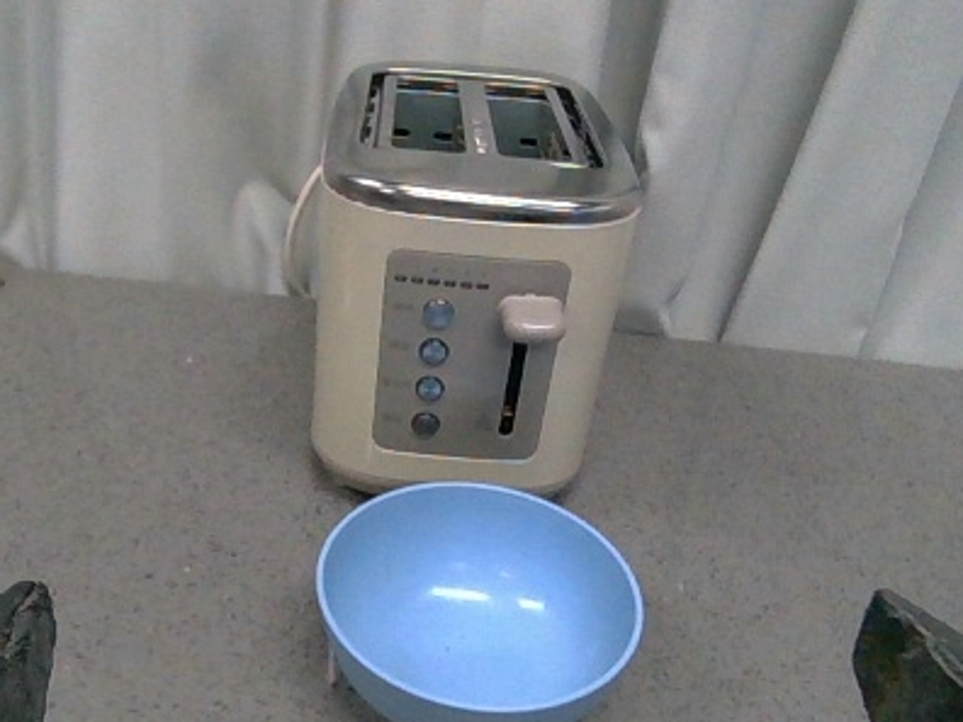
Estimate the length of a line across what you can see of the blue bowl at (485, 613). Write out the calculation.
Real size ≈ 13.0 cm
Edges: (324, 617), (640, 617)
Apparent size = 640 − 324 = 316 px
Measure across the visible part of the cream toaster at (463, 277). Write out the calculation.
Real size ≈ 14.9 cm
Edges: (311, 275), (620, 280)
Apparent size = √((620 − 311)² + (280 − 275)²) = 309 px
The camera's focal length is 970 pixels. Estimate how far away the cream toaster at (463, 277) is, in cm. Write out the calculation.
Distance = focal length × real size / apparent size = 970 × 14.9 / 309 = 46.8 cm
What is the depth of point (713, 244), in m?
0.684
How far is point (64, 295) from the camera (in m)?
0.734
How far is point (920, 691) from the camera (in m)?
0.087
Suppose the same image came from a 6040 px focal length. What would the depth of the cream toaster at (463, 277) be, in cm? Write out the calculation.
Distance = focal length × real size / apparent size = 6040 × 14.9 / 309 = 291.2 cm
